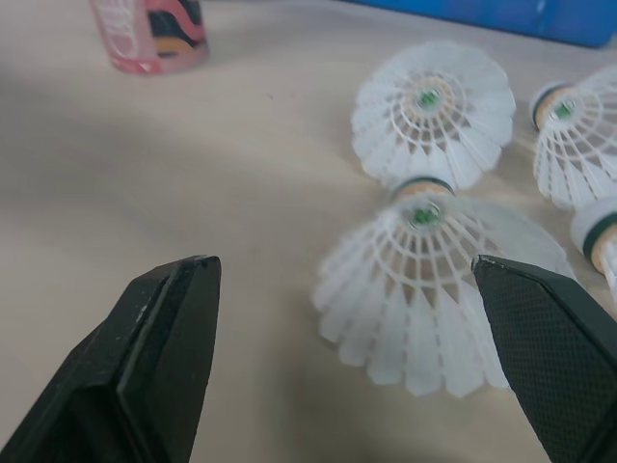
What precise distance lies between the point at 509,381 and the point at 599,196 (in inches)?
4.81

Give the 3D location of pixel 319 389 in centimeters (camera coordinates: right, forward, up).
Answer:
(0.3, 10.7, -4.5)

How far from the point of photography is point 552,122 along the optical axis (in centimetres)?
18.0

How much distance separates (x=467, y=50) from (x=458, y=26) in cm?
20.9

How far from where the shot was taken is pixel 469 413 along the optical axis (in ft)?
0.34

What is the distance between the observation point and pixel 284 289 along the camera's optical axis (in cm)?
13.1

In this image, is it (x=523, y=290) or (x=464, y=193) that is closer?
(x=523, y=290)

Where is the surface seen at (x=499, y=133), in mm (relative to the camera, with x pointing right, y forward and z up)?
(85, 166, 44)

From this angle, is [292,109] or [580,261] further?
[292,109]

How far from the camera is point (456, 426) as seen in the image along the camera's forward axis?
3.92 inches

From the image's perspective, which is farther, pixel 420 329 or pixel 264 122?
pixel 264 122

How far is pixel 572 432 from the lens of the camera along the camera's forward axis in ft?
0.21

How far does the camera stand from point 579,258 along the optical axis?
0.15 meters

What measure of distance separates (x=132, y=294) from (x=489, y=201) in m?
0.15

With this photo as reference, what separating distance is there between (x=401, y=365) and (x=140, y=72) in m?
0.24

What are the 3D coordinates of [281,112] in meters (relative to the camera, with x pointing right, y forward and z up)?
(-0.017, 0.216, 0.069)

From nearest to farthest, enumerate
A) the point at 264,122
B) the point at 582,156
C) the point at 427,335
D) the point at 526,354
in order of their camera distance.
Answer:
the point at 526,354 → the point at 427,335 → the point at 582,156 → the point at 264,122

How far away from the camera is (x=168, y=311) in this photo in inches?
2.65

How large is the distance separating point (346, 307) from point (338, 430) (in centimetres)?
3.9

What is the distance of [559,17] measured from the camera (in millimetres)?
294

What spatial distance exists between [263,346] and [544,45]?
0.34 metres

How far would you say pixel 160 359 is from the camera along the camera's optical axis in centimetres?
6.1

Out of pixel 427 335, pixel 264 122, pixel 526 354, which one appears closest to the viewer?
pixel 526 354
